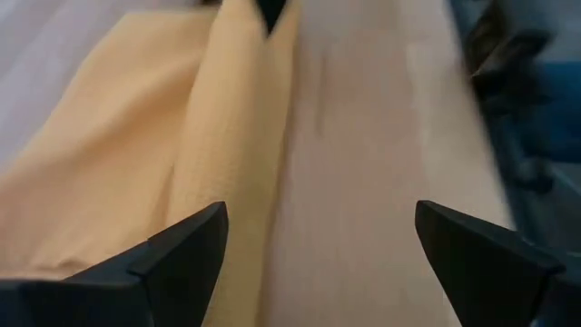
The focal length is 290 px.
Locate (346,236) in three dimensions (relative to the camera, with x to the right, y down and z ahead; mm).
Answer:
(33, 43, 181)

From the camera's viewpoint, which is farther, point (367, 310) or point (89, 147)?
point (89, 147)

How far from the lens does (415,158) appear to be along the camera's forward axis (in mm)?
209

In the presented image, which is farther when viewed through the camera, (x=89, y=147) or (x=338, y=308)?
(x=89, y=147)

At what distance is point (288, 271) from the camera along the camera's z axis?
0.560 ft

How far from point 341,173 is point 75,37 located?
27.6 cm

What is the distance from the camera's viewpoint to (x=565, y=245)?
0.583 ft

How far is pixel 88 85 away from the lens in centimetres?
23.6

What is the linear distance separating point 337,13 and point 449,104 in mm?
146

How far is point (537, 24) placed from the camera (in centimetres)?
18.6

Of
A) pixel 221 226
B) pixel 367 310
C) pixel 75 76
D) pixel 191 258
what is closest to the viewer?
pixel 191 258

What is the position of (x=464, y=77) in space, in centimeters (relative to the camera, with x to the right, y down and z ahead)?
(14.7, -7.7, 25.0)

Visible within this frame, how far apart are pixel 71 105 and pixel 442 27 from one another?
336 millimetres

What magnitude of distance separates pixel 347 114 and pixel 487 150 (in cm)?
10.4

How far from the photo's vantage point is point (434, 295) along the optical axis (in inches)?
6.45

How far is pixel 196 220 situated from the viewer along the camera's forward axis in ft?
0.292

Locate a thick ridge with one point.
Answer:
[231,136]

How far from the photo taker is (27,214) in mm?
185
